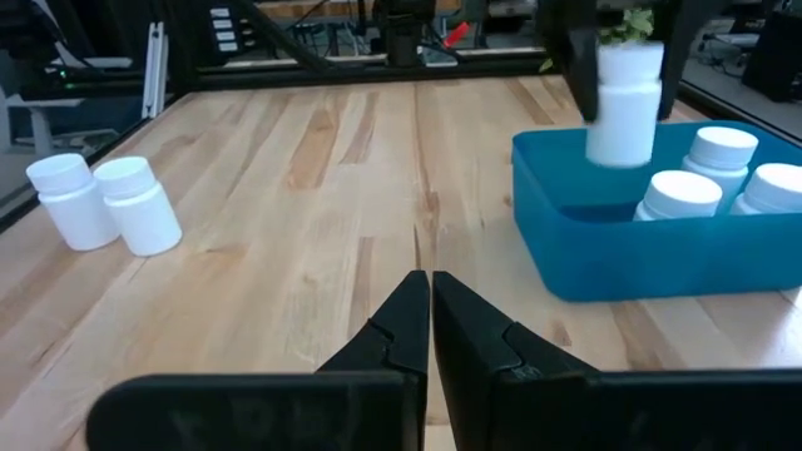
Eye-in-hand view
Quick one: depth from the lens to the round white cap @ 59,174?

roughly 29.6 centimetres

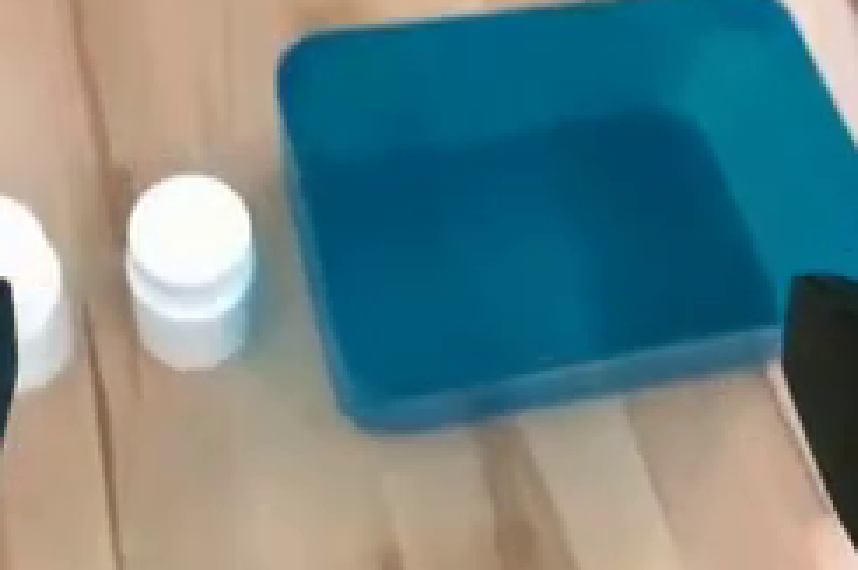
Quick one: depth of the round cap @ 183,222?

roughly 34.0 centimetres

